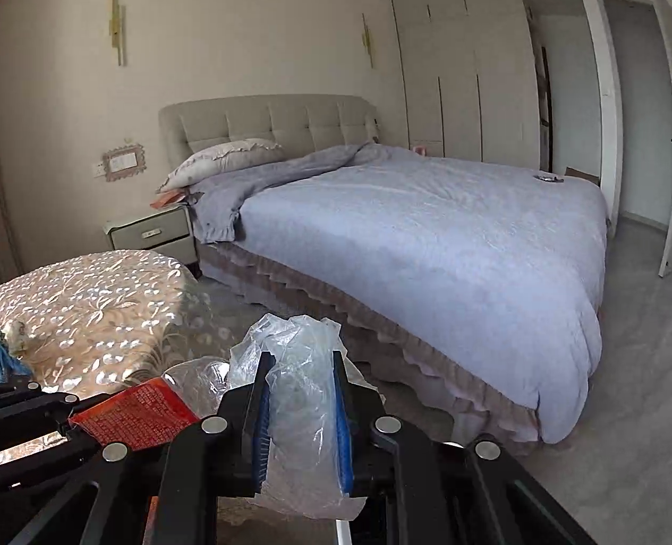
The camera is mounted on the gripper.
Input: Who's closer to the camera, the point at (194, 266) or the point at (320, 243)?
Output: the point at (320, 243)
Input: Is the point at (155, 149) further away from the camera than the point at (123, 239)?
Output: yes
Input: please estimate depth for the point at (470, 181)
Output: 1.29 metres
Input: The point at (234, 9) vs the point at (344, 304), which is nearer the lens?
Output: the point at (344, 304)
